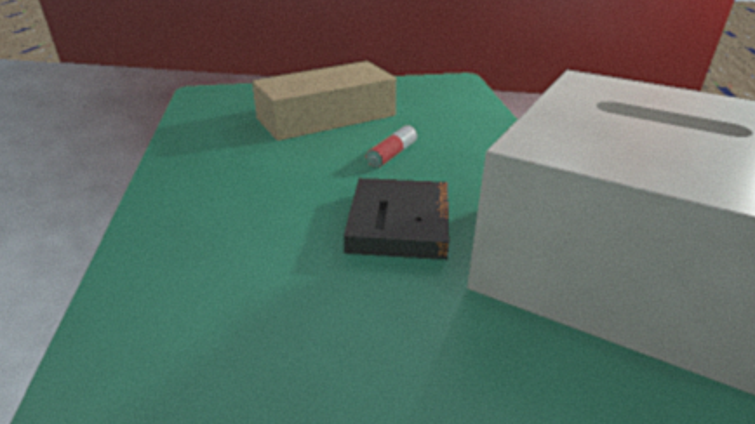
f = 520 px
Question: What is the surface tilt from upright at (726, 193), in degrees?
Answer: 90 degrees.

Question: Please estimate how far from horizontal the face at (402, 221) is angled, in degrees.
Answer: 0 degrees.

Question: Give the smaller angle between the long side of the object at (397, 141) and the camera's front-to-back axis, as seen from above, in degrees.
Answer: 32 degrees.

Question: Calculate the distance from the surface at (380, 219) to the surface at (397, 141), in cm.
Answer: 10 cm.

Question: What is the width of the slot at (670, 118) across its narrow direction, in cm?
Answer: 2 cm.

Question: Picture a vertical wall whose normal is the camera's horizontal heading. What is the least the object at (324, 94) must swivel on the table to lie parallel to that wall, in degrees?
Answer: 29 degrees.

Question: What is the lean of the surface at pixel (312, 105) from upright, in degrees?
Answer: 0 degrees.

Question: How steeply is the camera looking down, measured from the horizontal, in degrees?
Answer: 32 degrees.

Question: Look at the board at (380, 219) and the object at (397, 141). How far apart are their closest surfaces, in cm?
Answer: 4 cm.

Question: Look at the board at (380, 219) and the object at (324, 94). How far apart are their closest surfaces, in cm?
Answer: 10 cm.

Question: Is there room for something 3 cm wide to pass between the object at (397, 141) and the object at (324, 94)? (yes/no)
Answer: Yes.

